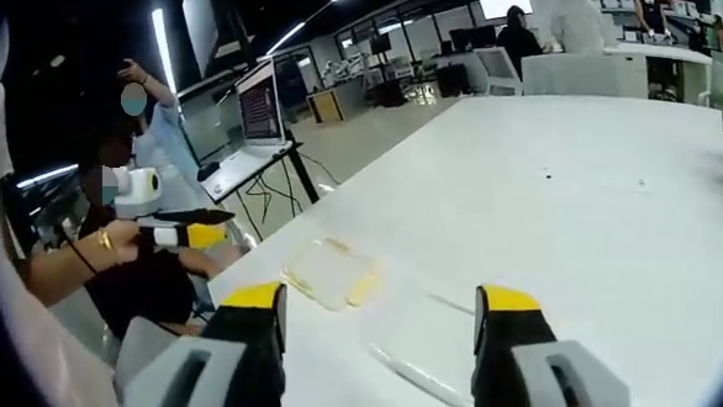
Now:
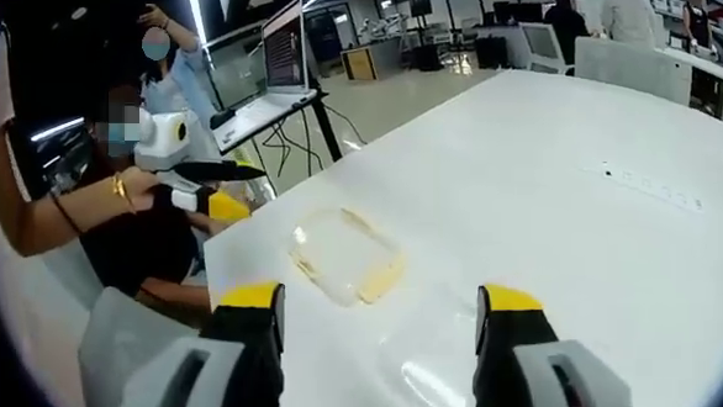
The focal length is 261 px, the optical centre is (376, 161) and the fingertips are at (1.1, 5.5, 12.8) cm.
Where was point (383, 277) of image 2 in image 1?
[367, 286]
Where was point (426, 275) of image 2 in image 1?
[401, 280]
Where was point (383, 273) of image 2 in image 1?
[367, 282]
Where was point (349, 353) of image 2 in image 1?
[346, 346]
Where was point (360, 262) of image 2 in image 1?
[346, 276]
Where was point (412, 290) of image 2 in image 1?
[391, 292]
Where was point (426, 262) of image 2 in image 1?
[400, 269]
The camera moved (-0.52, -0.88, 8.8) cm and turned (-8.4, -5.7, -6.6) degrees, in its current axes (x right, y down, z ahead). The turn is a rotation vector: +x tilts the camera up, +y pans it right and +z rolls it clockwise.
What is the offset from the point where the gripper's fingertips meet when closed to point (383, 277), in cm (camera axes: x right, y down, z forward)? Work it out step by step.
In image 1: (367, 286)
Lens distortion: too large to triangulate
Depth by eye ≈ 28.5 cm
Right of the camera ≈ 0.8 cm
Down from the camera ≈ 13.7 cm
From the fingertips = (right, down, depth) - fingertips = (0.8, 13.7, 28.5) - (1.1, 5.5, 12.8) = (-0.3, 8.2, 15.7) cm
Would the fingertips close on that exact spot? no
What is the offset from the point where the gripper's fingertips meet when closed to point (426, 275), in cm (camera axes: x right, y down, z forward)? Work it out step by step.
In image 1: (401, 280)
Lens distortion: small
With the camera's turn undone = (401, 280) rotated by (8.4, 5.7, 6.6) degrees = (414, 241)
Disparity in y = 241 - 275 = -34 px
Pixels from centre = 241 - 161 = 80 px
Depth = (focal length * move down - pixels from centre * move ahead) / disparity = (261 * (-0.88) - 80 * 8.8) / (-34) = (-229.68 - 704) / (-34) = -933.68 / (-34) = 27.5 cm
Right of the camera ≈ 5.7 cm
Down from the camera ≈ 13.1 cm
From the fingertips = (right, down, depth) - fingertips = (5.7, 13.1, 27.5) - (1.1, 5.5, 12.8) = (4.6, 7.6, 14.7) cm
Would the fingertips close on that exact spot? no
